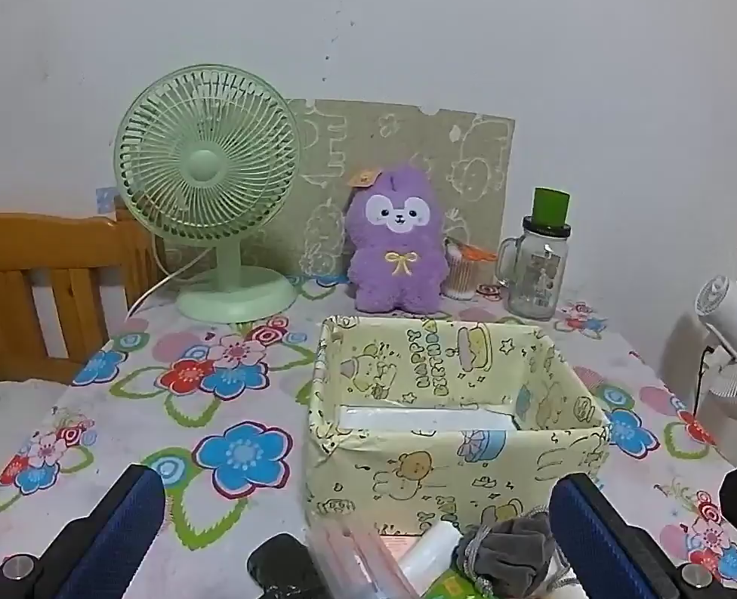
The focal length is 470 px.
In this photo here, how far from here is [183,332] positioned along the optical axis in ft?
1.81

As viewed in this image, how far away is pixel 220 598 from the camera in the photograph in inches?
9.22

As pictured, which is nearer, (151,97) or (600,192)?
(151,97)

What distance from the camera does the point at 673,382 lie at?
0.89 metres

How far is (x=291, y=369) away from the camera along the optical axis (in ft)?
1.61

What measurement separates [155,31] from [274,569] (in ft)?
2.42

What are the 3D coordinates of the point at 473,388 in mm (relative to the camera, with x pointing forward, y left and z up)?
(409, -96, -80)

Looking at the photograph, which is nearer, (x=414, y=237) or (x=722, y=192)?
(x=414, y=237)

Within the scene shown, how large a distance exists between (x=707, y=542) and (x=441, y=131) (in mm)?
642

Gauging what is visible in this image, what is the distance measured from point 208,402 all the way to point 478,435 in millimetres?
279

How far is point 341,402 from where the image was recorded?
0.41 m

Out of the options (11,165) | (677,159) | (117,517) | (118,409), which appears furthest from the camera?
(677,159)

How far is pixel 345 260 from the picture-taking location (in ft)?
2.49

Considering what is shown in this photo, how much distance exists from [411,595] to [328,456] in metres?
0.09

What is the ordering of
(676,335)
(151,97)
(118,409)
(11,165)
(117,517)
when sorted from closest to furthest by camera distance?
(117,517) < (118,409) < (151,97) < (11,165) < (676,335)

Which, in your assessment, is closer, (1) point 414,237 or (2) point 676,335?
(1) point 414,237

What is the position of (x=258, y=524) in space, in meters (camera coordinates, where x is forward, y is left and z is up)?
(0.297, 0.078, -0.159)

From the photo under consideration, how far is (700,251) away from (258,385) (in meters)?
0.88

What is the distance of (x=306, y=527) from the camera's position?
29.7cm

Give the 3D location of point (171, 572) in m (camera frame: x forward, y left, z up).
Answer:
(0.246, 0.129, -0.176)

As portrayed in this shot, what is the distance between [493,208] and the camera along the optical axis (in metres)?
0.74

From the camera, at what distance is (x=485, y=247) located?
29.94 inches

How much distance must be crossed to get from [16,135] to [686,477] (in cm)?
107.4
